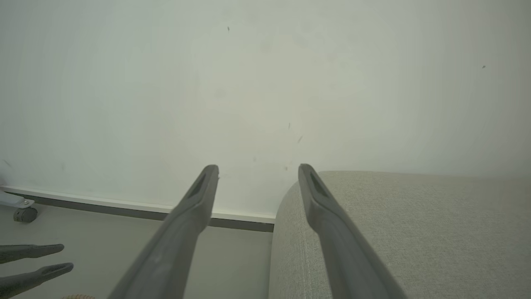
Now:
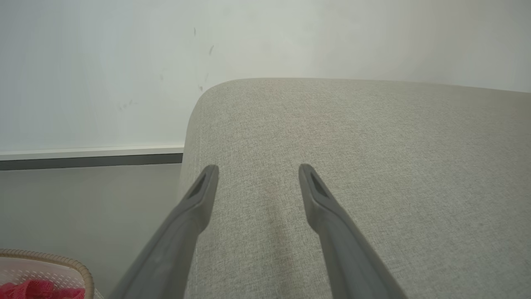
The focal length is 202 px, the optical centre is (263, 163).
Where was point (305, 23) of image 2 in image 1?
[394, 119]
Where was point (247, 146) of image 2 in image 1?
hidden
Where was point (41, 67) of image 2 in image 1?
[169, 148]
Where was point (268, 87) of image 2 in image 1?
[364, 189]
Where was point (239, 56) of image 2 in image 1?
[327, 147]
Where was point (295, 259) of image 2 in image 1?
out of view
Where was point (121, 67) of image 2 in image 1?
[228, 152]
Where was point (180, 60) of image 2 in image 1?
[275, 148]
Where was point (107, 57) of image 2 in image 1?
[219, 145]
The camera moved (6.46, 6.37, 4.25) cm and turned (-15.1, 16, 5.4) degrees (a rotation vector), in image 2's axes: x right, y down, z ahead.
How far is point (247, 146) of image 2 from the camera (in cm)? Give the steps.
Match in image 1: hidden, so can't triangulate
Depth ≈ 22.0 cm
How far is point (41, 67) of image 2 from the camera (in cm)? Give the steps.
Match in image 1: (169, 148)
Lens distortion: too large to triangulate
Depth ≈ 42.8 cm
